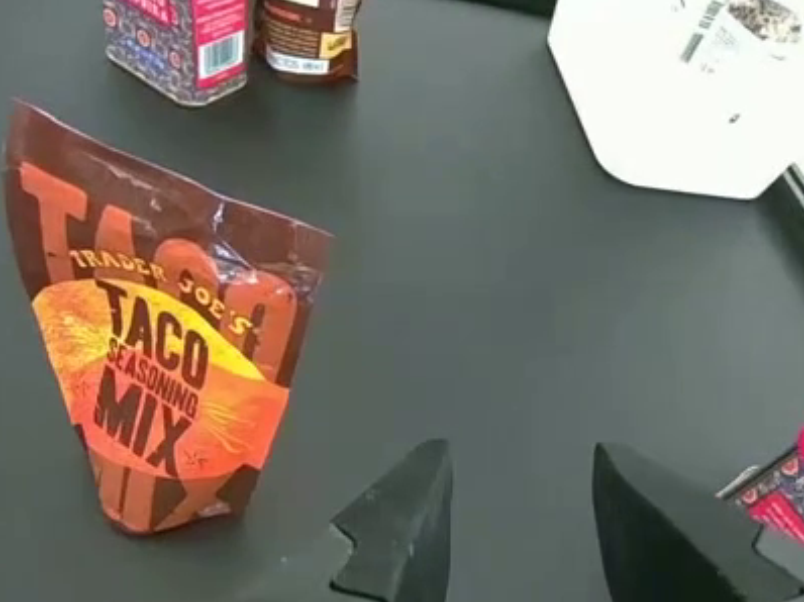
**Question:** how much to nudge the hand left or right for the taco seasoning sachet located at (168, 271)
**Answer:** Roughly 80 mm to the left for the taco seasoning sachet located at (168, 271).

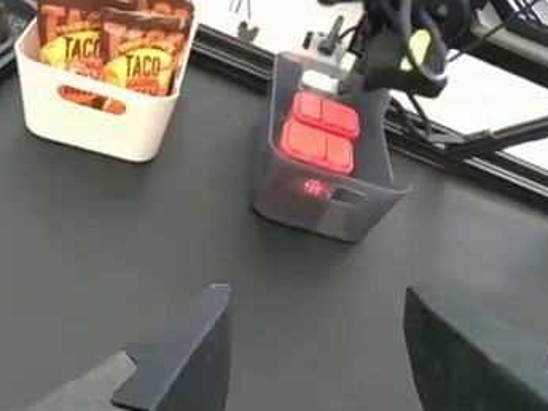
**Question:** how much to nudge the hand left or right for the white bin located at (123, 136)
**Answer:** Roughly 142 mm to the left for the white bin located at (123, 136).

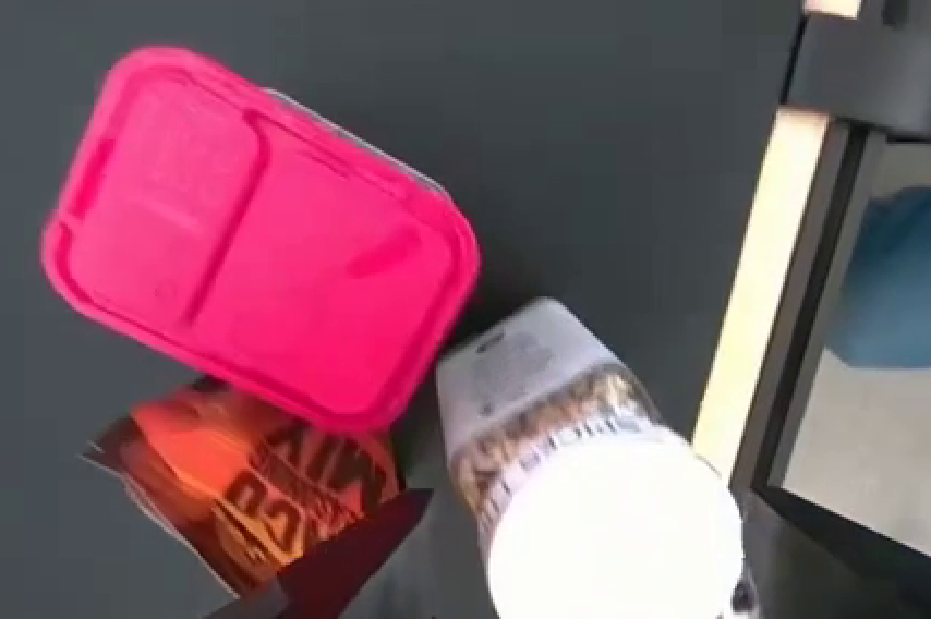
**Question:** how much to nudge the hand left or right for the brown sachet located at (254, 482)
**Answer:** Roughly 60 mm to the left for the brown sachet located at (254, 482).

